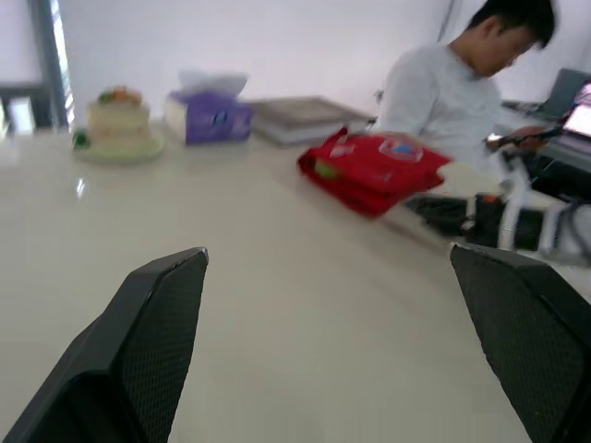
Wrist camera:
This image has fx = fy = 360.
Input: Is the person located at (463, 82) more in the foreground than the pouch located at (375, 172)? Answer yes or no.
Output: no
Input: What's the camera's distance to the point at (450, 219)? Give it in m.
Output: around 0.440 meters
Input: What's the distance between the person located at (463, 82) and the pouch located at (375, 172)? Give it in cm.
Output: around 74.8 centimeters
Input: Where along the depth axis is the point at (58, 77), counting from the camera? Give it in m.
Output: around 0.665 meters
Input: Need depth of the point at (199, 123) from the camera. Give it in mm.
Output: around 585 millimeters
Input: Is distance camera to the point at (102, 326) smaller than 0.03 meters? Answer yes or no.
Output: no
